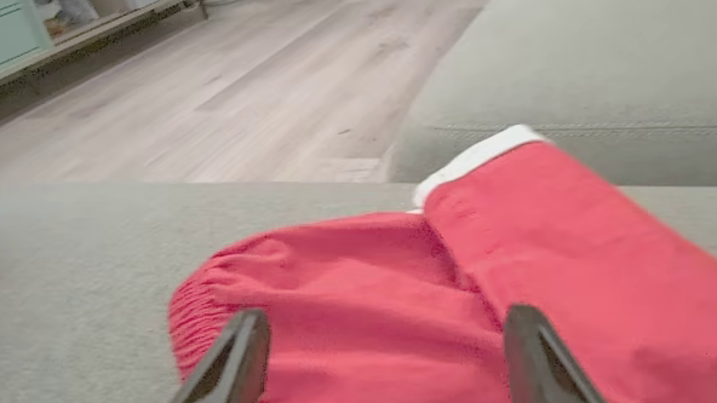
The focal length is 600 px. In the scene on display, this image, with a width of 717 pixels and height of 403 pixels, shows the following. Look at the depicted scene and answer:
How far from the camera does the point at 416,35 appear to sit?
6.765ft

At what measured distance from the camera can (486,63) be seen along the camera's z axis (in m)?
0.607

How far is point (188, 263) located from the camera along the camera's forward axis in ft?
1.096

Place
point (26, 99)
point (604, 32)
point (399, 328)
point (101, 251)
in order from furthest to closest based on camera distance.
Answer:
1. point (26, 99)
2. point (604, 32)
3. point (101, 251)
4. point (399, 328)

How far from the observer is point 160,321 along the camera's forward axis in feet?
0.936

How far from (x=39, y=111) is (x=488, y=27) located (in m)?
1.909

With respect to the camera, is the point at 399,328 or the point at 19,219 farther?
the point at 19,219

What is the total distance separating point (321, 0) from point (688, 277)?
9.397ft

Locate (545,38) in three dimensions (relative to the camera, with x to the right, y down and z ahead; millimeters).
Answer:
(187, -162, 617)

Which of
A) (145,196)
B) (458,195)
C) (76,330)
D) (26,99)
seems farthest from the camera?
(26,99)

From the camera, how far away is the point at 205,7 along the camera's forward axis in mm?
3010

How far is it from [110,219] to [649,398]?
36.4 centimetres

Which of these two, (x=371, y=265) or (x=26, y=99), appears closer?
(x=371, y=265)

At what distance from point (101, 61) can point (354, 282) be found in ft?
9.007

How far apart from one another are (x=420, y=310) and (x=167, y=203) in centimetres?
28.1

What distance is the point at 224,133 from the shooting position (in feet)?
5.331

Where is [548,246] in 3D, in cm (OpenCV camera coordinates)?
(7.0, 1.7, 21.9)

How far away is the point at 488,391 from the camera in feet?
0.581

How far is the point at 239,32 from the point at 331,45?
655 mm

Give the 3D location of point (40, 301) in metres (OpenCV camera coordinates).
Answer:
(-0.173, 0.055, 0.326)

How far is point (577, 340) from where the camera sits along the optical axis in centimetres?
17.8

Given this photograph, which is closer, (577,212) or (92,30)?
(577,212)

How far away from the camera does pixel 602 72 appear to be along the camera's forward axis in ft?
1.743
